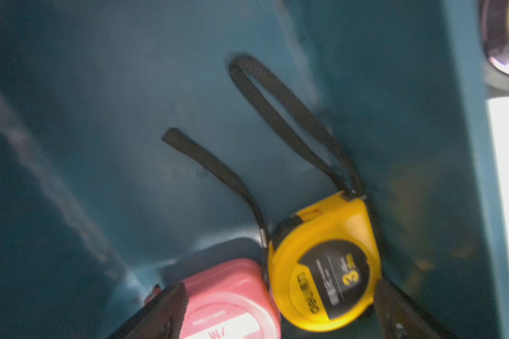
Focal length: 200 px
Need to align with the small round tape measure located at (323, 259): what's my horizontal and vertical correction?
1.2 inches right and 0.2 inches up should do it.
